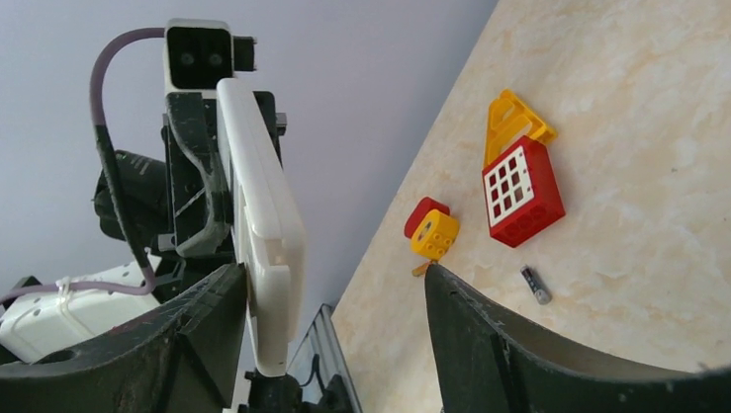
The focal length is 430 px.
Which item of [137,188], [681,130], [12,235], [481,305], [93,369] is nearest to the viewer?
[93,369]

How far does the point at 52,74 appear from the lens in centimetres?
64.1

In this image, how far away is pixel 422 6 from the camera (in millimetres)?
757

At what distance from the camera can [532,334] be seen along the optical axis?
8.8 cm

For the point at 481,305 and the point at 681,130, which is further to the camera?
the point at 681,130

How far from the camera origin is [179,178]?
0.812ft

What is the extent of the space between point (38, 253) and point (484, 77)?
78.9 centimetres

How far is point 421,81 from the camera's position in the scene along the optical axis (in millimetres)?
790

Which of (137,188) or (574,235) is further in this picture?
(574,235)

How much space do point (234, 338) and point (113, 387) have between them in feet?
0.222

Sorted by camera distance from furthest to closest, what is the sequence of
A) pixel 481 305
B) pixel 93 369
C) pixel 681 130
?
pixel 681 130 > pixel 481 305 > pixel 93 369

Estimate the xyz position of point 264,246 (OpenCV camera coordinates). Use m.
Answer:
(-0.029, 0.011, 0.120)

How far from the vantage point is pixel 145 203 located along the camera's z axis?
1.019 ft

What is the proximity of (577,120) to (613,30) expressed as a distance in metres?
0.102

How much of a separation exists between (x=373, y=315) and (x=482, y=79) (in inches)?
15.57

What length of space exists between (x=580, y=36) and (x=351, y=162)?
0.420 meters

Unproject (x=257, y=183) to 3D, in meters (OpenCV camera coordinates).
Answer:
(-0.034, -0.007, 0.135)

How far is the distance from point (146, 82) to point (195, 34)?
0.479 meters

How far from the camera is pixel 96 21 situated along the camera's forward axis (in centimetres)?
63.9

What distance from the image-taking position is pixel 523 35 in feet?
1.987

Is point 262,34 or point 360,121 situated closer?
point 262,34

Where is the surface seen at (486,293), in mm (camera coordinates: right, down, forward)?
(124, 91, 447)

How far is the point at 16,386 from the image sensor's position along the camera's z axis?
42 mm
